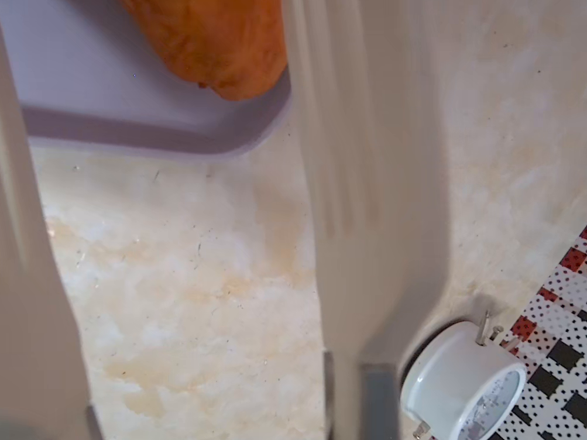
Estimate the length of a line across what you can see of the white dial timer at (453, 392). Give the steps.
True span ≈ 7.6 cm
Opposite edges: (425, 427), (495, 343)
Apparent span = √((495 - 425)² + (427 - 343)²) = 109 px
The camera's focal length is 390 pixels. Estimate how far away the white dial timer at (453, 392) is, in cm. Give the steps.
Depth = focal length × true span / apparent span = 390 × 7.6 / 109 = 27.2 cm
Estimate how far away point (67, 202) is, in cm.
13.9
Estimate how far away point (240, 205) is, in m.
0.17
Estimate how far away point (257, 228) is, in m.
0.18
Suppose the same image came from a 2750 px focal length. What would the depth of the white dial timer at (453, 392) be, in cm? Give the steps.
Depth = focal length × true span / apparent span = 2750 × 7.6 / 109 = 191.7 cm
